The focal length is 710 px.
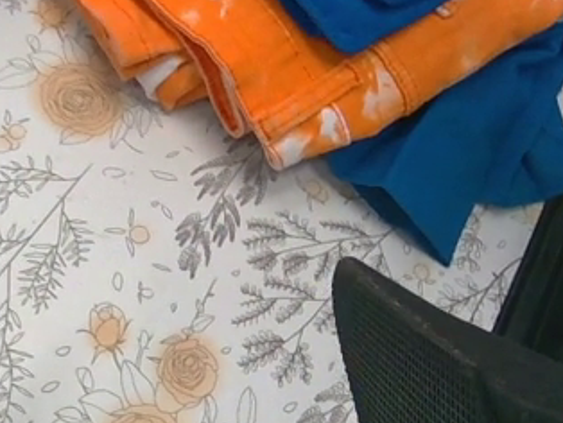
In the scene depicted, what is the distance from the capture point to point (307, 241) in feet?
1.164

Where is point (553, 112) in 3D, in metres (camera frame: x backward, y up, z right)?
(-0.444, 0.059, 0.158)

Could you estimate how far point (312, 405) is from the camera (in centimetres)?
31.7

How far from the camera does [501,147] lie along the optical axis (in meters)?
0.415

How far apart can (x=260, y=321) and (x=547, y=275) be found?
0.170 meters

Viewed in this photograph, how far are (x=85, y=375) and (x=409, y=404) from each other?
0.202m

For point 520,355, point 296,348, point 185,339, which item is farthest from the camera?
point 296,348

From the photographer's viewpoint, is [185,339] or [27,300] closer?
[27,300]

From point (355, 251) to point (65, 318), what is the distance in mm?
150

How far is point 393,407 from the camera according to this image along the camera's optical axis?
11.6cm

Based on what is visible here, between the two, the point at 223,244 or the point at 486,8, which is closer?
the point at 223,244

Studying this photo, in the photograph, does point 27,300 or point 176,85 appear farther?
point 176,85

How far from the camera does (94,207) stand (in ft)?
1.032

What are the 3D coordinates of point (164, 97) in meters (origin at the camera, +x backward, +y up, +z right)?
(-0.344, 0.056, -0.059)

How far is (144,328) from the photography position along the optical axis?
0.984 ft

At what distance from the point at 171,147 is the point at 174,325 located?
91 mm

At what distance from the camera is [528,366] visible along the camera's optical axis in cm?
9.5

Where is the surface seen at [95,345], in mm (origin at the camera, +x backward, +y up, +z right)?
(-288, -56, -78)

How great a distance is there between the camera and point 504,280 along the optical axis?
397 mm

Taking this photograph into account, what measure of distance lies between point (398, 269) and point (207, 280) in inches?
4.10

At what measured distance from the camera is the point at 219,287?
0.324 metres

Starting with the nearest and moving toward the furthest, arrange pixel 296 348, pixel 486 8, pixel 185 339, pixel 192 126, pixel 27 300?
pixel 27 300 → pixel 185 339 → pixel 296 348 → pixel 192 126 → pixel 486 8

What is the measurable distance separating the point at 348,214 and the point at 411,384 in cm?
26.8
